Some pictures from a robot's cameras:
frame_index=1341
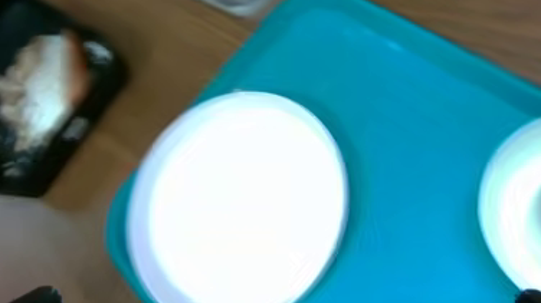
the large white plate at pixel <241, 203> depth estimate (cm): 37.6
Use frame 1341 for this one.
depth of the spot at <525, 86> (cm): 31.3
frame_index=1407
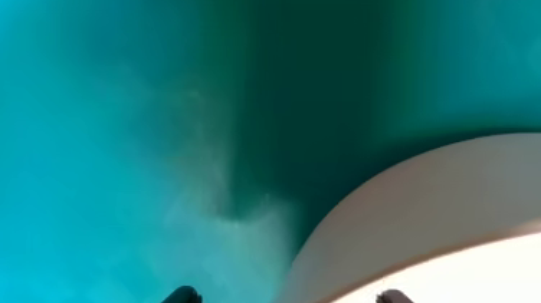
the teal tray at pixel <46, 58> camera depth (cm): 10.5
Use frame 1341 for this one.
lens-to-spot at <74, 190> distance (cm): 45.8
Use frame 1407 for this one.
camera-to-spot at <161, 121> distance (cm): 10.8
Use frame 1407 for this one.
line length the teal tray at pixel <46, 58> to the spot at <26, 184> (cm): 3.6
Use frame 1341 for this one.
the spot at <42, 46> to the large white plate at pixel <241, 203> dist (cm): 33.1
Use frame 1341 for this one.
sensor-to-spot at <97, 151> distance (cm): 46.4
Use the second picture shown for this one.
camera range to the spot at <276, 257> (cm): 11.8
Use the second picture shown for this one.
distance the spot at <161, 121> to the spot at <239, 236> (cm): 3.4
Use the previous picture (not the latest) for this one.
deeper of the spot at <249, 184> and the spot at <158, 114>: spot at <158, 114>
